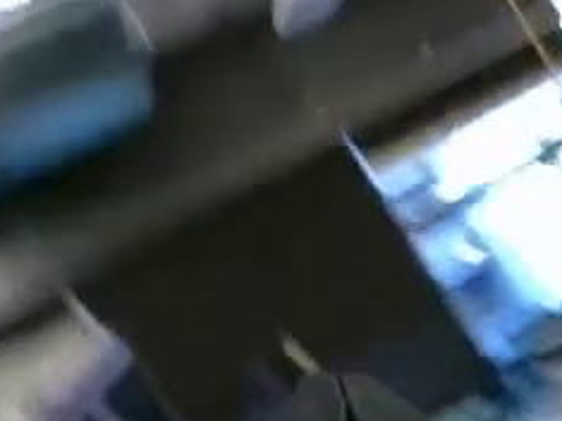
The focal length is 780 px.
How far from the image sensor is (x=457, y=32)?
3.17 meters

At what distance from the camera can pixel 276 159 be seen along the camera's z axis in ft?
9.77

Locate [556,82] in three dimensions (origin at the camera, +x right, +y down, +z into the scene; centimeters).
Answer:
(107.1, -49.4, 309.3)

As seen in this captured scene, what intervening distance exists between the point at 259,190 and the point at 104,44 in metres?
0.76

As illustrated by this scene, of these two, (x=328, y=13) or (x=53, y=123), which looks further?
(x=328, y=13)

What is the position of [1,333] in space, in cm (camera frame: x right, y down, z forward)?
(-101.1, 44.5, 276.1)

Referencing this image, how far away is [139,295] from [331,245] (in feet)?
2.36

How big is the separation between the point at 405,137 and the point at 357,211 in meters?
0.36

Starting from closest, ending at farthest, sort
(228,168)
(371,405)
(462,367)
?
(371,405) → (462,367) → (228,168)

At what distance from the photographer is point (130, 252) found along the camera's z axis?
2.85 metres

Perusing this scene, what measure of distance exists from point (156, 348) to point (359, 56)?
138.5cm

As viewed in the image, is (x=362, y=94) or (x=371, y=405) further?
(x=362, y=94)

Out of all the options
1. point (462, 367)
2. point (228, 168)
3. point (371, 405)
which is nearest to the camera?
point (371, 405)

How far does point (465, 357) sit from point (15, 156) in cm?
177.3

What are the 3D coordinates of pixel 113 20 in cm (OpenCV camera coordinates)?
(-59.0, -66.3, 278.3)

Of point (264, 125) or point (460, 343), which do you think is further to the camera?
point (264, 125)

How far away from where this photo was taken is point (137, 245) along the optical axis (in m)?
2.86

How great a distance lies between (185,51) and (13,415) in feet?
5.00

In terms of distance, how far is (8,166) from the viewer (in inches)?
112.87

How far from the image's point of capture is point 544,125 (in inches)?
119.75

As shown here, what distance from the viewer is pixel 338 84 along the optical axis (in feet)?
10.12

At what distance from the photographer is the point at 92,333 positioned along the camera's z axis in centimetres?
276.1

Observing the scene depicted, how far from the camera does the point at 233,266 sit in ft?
9.28
